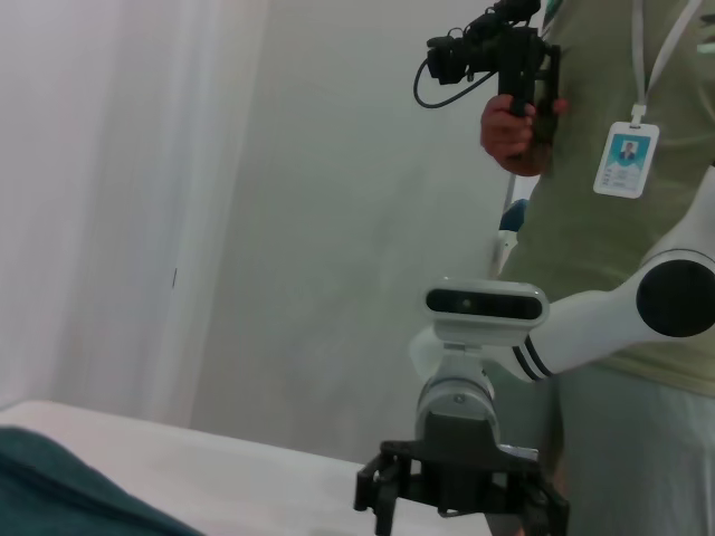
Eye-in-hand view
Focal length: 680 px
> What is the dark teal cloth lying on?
A white surface
> Compute the depth of the spot at pixel (x=179, y=32) in camera coordinates. Roughly is fine.
Roughly 1.0 metres.
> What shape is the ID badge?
A rectangle with rounded corners
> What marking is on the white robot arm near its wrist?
Black stripes
> Estimate the camera's range to the person located at (x=627, y=223). Roughly is fine.
Roughly 0.9 metres.
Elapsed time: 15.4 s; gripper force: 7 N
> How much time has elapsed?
The elapsed time is 15.4 s.
